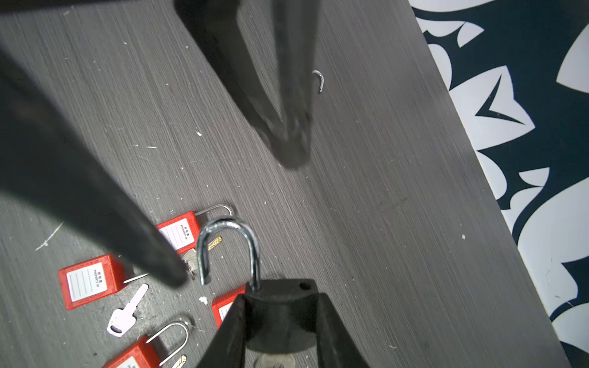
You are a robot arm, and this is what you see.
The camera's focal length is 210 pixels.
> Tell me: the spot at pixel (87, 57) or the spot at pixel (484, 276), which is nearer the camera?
the spot at pixel (87, 57)
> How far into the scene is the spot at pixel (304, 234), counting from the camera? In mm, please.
289 millimetres
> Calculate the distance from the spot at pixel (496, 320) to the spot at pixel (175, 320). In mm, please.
511 millimetres
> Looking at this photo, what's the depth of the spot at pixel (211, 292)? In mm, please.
251 millimetres
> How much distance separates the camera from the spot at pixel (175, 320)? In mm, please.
238 millimetres
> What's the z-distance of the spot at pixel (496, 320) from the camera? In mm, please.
353 millimetres
